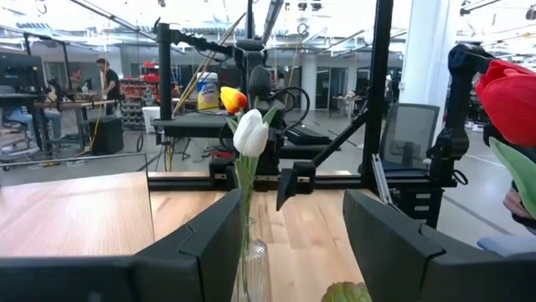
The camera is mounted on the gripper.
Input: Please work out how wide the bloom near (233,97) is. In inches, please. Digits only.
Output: 1.5
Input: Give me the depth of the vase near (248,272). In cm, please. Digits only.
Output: 36.8
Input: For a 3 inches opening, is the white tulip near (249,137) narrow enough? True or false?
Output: true
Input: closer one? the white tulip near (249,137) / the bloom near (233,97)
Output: white tulip
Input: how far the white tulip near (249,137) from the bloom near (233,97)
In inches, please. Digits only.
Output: 5.5
